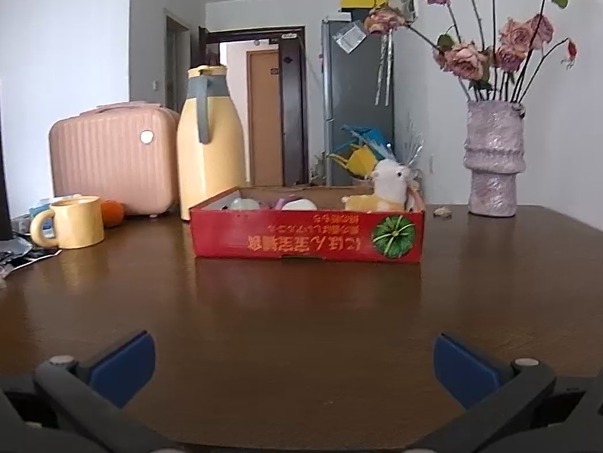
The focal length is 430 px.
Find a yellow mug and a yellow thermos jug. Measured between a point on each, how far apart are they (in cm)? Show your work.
Yellow mug: pixel (78, 216), depth ≈ 67.7 cm
Yellow thermos jug: pixel (209, 135), depth ≈ 79.9 cm
Gap across the image ≈ 26.2 cm
Depth gap = 79.9 - 67.7 = 12.2 cm
Total distance = √(gap across the image² + depth gap²) = √(26.2² + 12.2²) = 28.9 cm
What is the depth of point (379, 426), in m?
0.25
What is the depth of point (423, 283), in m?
0.49
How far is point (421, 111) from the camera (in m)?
2.37
